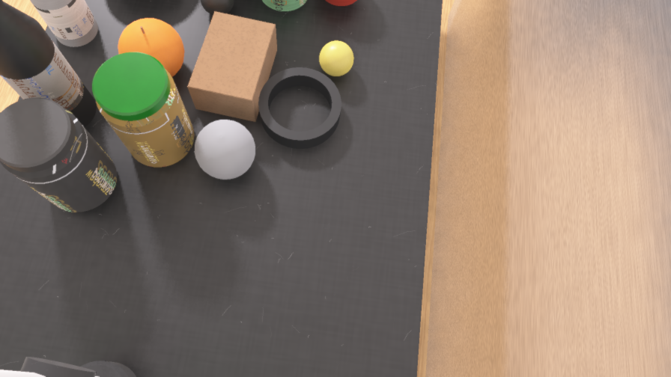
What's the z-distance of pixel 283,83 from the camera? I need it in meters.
About 0.643 meters.
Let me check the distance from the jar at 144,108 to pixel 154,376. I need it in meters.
About 0.268 meters.
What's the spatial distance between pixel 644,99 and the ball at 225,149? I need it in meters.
About 0.412 meters.
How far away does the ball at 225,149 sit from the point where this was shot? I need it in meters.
About 0.555 meters.
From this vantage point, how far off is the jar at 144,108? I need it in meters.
About 0.496 meters.
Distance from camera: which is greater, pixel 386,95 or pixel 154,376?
Pixel 386,95.
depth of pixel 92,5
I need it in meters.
About 0.683 meters.
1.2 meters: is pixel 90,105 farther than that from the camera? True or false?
False.
